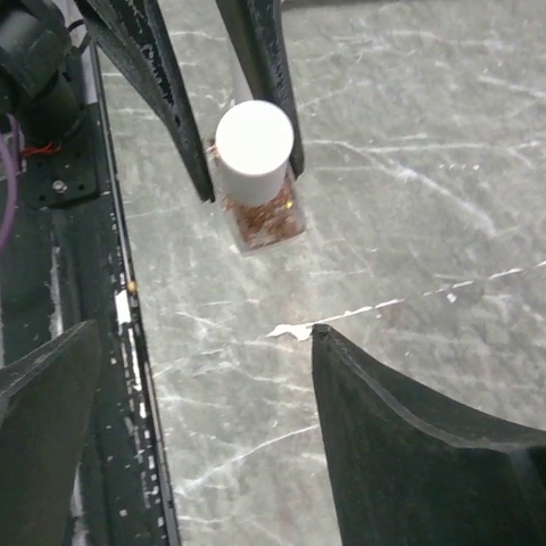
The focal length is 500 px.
- what is distance of the white cap at (253,133) to the camera
Report lengths in millimeters. Digits only.
= 99
- Is the white cap at (253,133) left or right of the gripper, and by how much in millimeters?
= right 12
